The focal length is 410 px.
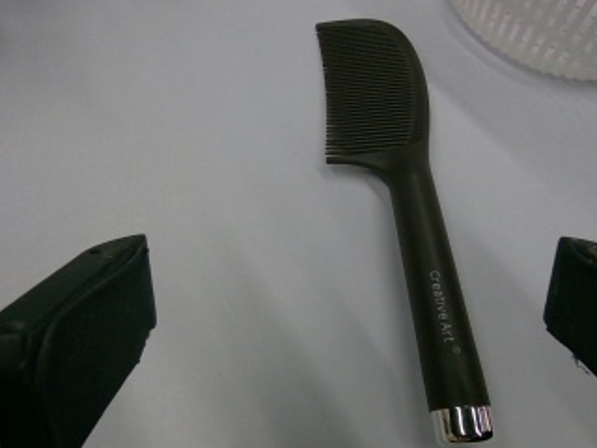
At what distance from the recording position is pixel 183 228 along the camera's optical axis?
174 millimetres

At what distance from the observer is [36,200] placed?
0.183 metres

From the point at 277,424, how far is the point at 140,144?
5.49 inches

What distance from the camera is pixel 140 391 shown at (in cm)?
14.3

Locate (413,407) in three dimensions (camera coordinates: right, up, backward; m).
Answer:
(0.039, -0.063, -0.137)

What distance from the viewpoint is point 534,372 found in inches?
5.53

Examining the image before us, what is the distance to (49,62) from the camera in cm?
22.7

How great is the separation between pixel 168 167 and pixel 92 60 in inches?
3.61

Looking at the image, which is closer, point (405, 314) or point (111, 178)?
point (405, 314)

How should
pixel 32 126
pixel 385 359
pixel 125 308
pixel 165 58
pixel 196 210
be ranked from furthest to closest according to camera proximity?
pixel 165 58 → pixel 32 126 → pixel 196 210 → pixel 385 359 → pixel 125 308

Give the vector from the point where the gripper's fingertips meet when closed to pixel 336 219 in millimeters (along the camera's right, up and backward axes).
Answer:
(3, 8, -61)

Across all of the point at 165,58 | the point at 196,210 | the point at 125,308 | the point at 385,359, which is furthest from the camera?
the point at 165,58

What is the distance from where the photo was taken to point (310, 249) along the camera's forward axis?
6.57 inches

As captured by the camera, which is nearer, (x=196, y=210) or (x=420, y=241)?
(x=420, y=241)

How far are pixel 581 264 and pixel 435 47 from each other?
0.604ft

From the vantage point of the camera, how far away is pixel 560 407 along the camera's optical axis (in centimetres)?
13.4

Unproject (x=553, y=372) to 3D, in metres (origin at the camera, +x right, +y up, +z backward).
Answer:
(0.091, -0.053, -0.140)

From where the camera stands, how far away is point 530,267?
15.9 centimetres

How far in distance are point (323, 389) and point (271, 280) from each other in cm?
4.5

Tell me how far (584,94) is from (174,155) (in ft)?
0.691

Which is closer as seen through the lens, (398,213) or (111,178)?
(398,213)

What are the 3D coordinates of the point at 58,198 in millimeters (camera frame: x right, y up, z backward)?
(-106, 11, -183)

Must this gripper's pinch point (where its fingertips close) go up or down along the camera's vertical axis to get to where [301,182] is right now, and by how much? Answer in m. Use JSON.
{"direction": "up", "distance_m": 0.025}

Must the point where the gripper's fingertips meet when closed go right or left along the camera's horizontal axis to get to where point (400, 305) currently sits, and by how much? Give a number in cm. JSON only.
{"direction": "right", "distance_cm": 2.6}

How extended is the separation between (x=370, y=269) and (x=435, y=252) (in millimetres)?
29

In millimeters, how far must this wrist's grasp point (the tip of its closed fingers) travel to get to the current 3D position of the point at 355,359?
54

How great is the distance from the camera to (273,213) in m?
0.176
